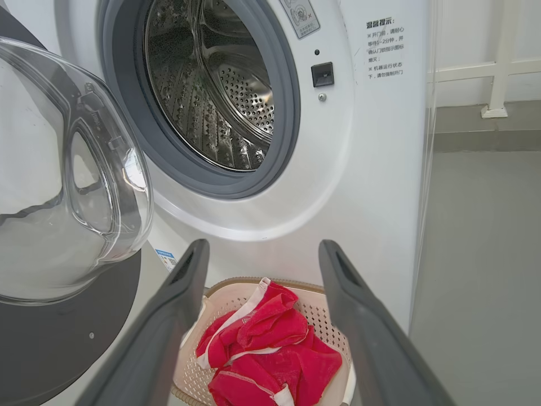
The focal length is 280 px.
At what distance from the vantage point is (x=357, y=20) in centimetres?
23.1

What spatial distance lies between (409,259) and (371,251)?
46 mm

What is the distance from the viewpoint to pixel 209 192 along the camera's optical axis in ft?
1.567

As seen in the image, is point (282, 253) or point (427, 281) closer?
point (282, 253)

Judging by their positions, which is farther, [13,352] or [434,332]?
[434,332]

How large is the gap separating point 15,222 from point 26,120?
95 millimetres

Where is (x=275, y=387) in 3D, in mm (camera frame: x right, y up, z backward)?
(8, -262, -391)

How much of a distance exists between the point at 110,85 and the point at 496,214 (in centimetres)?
87.1

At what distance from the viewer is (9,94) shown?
8.85 inches

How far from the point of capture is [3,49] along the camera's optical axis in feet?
0.732

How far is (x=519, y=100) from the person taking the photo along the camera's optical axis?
0.968 meters

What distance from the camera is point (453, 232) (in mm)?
679

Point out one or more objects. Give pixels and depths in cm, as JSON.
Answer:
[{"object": "clothes", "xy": [267, 350], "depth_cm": 43.6}]

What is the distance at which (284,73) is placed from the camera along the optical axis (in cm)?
29.7

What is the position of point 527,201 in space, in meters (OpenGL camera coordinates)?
(0.633, 0.005, -0.697)

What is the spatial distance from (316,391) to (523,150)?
94.3 centimetres

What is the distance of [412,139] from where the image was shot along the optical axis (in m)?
0.270

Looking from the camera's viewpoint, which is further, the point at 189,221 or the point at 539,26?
the point at 539,26
